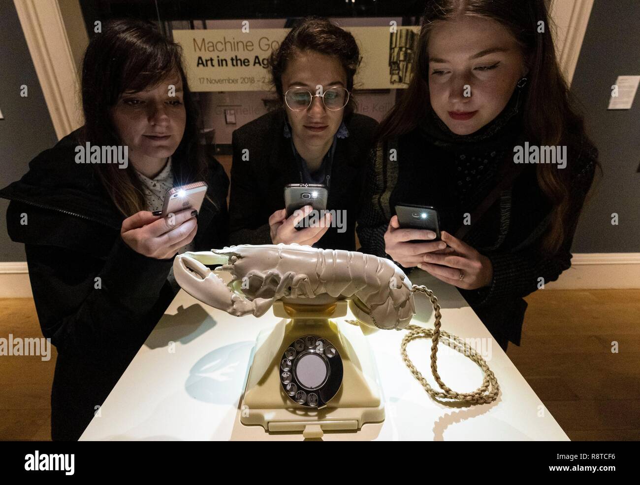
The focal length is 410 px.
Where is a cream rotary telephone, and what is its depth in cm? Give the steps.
Pixel: (317, 302)
Edges: (173, 266), (493, 376)
Span in the image = sqrt((493 - 173)^2 + (376 - 266)^2) = 338 px
Real span: about 44.2 cm
Distance = focal length * real span / span in the image = 410 * 44.2 / 338 = 53.6 cm
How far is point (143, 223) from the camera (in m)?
0.668
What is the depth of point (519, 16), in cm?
63.2
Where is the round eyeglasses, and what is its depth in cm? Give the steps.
Pixel: (307, 98)
Edges: (284, 98), (348, 98)
Span in the image = 348 - 284 = 64 px
Real span: about 11.7 cm
Distance = focal length * real span / span in the image = 410 * 11.7 / 64 = 75.0 cm
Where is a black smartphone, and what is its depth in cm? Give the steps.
Pixel: (304, 199)
Edges: (285, 205), (328, 192)
Span in the image = sqrt((328 - 285)^2 + (205 - 192)^2) = 45 px
Real span: about 8.0 cm
Distance = focal length * real span / span in the image = 410 * 8.0 / 45 = 72.9 cm
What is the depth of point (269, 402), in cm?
56.9
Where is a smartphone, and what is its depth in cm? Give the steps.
Pixel: (418, 219)
Edges: (396, 207), (439, 228)
Span in the image = sqrt((439 - 396)^2 + (228 - 207)^2) = 48 px
Real span: about 8.1 cm
Distance = focal length * real span / span in the image = 410 * 8.1 / 48 = 69.2 cm
